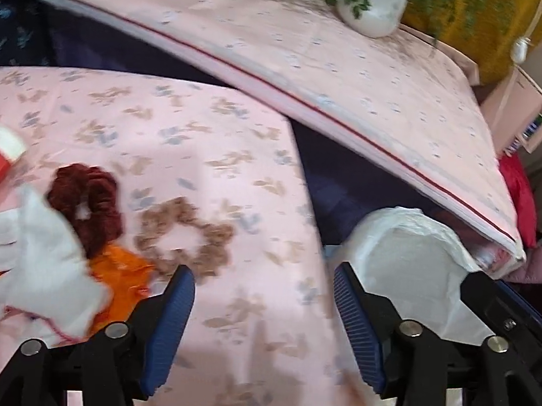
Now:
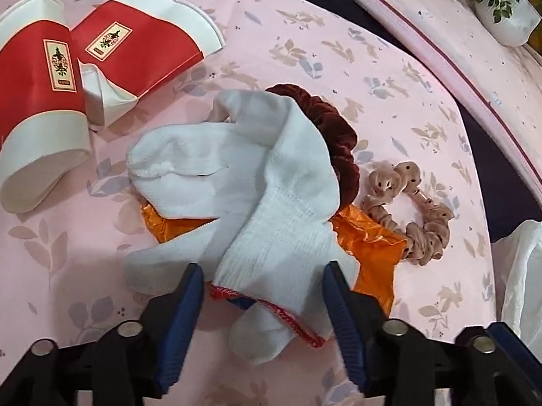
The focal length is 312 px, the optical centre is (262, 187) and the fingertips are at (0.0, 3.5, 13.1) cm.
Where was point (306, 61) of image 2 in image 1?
[103, 134]
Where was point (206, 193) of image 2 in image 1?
[15, 253]
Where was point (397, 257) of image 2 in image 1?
[143, 281]
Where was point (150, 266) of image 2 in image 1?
out of view
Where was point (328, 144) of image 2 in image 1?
[88, 205]
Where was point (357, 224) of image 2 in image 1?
[117, 258]
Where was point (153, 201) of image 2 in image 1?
out of view
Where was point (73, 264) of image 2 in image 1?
out of view
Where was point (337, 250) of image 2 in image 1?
[84, 280]
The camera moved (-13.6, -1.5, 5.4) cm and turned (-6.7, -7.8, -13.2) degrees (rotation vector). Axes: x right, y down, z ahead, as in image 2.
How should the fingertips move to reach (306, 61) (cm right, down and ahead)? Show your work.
In image 1: (103, 134)
Lens distortion: too large to triangulate
Estimated depth ≈ 23.7 cm
Right of the camera ≈ 3.5 cm
Down from the camera ≈ -10.3 cm
From the fingertips = (right, down, depth) - fingertips = (3.5, -10.3, 23.7) - (0.0, 3.5, 13.1) = (3.5, -13.8, 10.6) cm
Would closing now pinch that exact spot? no
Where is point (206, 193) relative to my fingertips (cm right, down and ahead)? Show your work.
In image 1: (15, 253)
Lens distortion: too large to triangulate
Estimated depth ≈ 13.2 cm
Right of the camera = (x - centre x) * depth / focal length = (206 - 262) * 13.2 / 312 = -2.4 cm
Down from the camera = (y - centre y) * depth / focal length = (193 - 187) * 13.2 / 312 = 0.3 cm
From the fingertips = (right, down, depth) - fingertips = (-2.4, 0.3, 13.2) - (0.0, 3.5, 13.1) = (-2.4, -3.2, 0.1) cm
Would closing now pinch that exact spot? no
